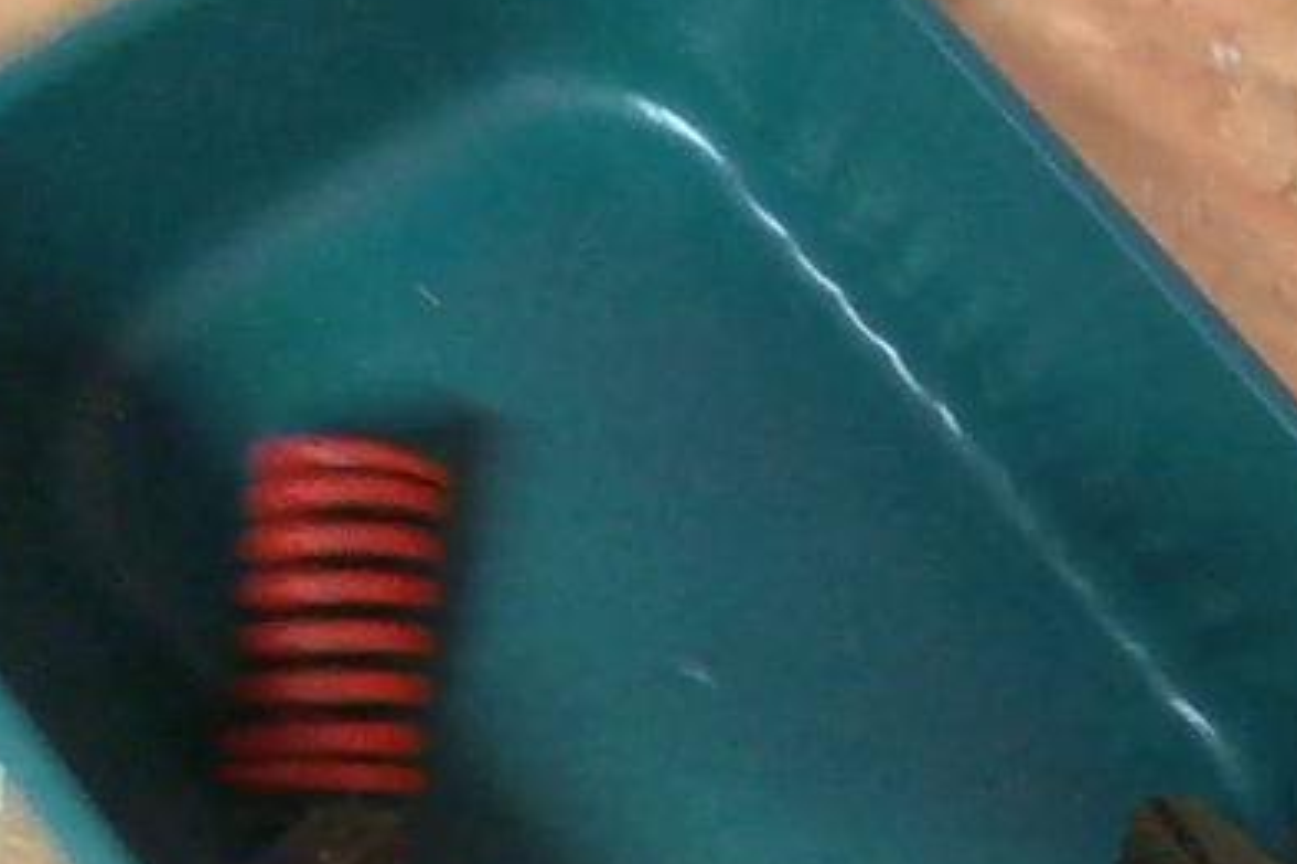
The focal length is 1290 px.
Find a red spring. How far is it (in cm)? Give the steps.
Location: (339, 610)
Endpoints: (239, 606), (437, 626)
Apparent size = sqrt((437 - 239)^2 + (626 - 606)^2) = 199 px
Actual size: about 3.0 cm
Depth = focal length * actual size / apparent size = 1290 * 3.0 / 199 = 19.4 cm
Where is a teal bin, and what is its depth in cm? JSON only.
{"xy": [865, 627], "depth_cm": 23.3}
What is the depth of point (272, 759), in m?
0.183
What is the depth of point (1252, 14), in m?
0.300
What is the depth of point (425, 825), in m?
0.208
